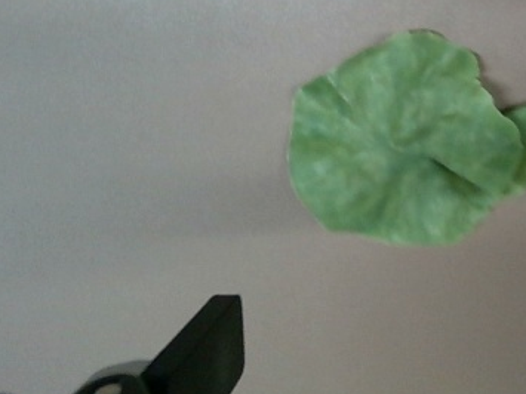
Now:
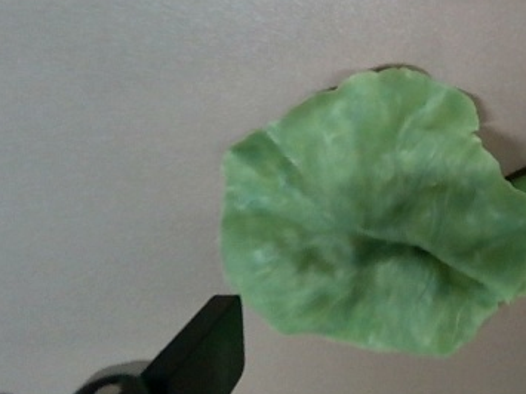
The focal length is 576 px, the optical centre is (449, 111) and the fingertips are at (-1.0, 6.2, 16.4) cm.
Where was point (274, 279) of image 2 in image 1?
[328, 183]
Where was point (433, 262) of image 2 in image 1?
[444, 172]
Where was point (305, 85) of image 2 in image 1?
[356, 43]
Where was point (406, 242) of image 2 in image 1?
[425, 156]
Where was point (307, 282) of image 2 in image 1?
[352, 184]
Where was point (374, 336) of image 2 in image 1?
[396, 234]
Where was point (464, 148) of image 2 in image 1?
[468, 88]
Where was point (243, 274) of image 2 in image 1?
[305, 181]
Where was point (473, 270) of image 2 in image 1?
[472, 177]
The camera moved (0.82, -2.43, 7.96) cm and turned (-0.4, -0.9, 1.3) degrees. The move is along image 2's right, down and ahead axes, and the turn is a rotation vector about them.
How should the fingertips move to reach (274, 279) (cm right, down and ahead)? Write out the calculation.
In image 1: (328, 183)
Lens distortion: small
Corrected for the turn = (328, 183) rotated by (0.4, 0.9, -1.3) degrees = (339, 181)
Shift in y = 181 − 279 = -98 px
Pixels from centre = 181 − 111 = 70 px
Depth = (focal length × move down − pixels from centre × move ahead) ÷ shift = (576 × (-2.43) − 70 × 7.96) ÷ (-98) = (-1399.68 − 557.2) ÷ (-98) = -1956.88 ÷ (-98) = 20.0 cm
Right of the camera = (x − centre x) × depth ÷ focal length = (274 − 449) × 20.0 ÷ 576 = -6.1 cm
Down from the camera = (y − centre y) × depth ÷ focal length = (279 − 111) × 20.0 ÷ 576 = 5.8 cm
From the fingertips = (right, down, depth) − fingertips = (-6.1, 5.8, 20.0) − (-1.0, 6.2, 16.4) = (-5.1, -0.4, 3.6) cm
Between the fingers? no
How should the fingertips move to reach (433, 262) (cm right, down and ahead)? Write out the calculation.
In image 1: (444, 172)
Lens distortion: small
Corrected for the turn = (444, 172) rotated by (0.4, 0.9, -1.3) degrees = (454, 168)
Shift in y = 168 − 262 = -94 px
Pixels from centre = 168 − 111 = 57 px
Depth = (focal length × move down − pixels from centre × move ahead) ÷ shift = (576 × (-2.43) − 57 × 7.96) ÷ (-94) = (-1399.68 − 453.72) ÷ (-94) = -1853.4 ÷ (-94) = 19.7 cm
Right of the camera = (x − centre x) × depth ÷ focal length = (433 − 449) × 19.7 ÷ 576 = -0.5 cm
Down from the camera = (y − centre y) × depth ÷ focal length = (262 − 111) × 19.7 ÷ 576 = 5.2 cm
From the fingertips = (right, down, depth) − fingertips = (-0.5, 5.2, 19.7) − (-1.0, 6.2, 16.4) = (0.5, -1.0, 3.3) cm
Between the fingers? no
